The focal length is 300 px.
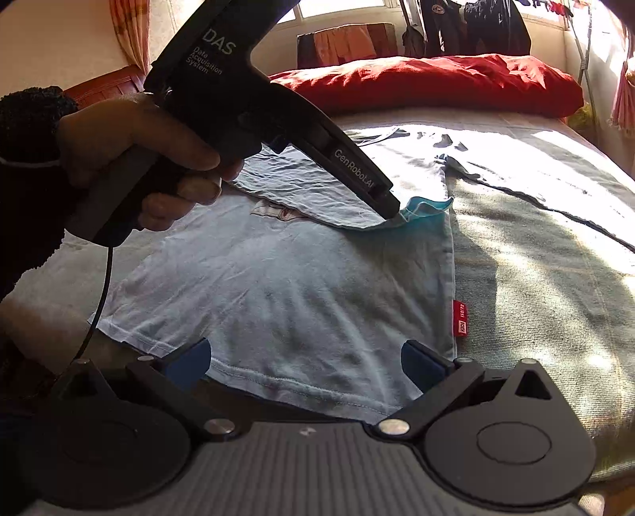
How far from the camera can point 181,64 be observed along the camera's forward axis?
0.098 meters

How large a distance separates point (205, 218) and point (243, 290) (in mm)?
190

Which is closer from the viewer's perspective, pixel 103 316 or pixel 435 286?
pixel 435 286

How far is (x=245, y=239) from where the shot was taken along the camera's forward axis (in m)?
0.337

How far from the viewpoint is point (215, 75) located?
108mm

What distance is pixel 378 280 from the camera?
0.239 m

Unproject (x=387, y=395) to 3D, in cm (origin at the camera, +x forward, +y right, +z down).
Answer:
(17.1, 5.0, 7.8)

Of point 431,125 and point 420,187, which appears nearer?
point 420,187

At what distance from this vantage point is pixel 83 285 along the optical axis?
14.25 inches

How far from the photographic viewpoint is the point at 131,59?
1.233m

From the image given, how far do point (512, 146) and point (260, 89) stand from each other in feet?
1.690

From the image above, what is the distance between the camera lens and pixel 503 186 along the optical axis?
0.996ft

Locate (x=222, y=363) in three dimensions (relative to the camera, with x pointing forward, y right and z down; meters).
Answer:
(0.215, -0.067, 0.070)

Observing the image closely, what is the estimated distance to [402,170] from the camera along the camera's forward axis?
37.2 centimetres

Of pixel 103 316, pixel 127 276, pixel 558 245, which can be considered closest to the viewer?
pixel 558 245

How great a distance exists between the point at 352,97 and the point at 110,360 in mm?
808

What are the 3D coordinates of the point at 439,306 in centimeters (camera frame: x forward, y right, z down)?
(20.6, 9.8, 2.5)

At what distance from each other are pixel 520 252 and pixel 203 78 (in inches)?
11.20

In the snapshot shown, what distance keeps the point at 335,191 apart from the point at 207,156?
0.802 ft

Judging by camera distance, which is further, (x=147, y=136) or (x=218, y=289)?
(x=218, y=289)

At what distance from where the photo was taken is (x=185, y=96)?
11.6 cm

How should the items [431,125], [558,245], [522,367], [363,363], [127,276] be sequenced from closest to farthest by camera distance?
[522,367]
[363,363]
[558,245]
[127,276]
[431,125]

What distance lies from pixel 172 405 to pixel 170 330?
0.705 ft
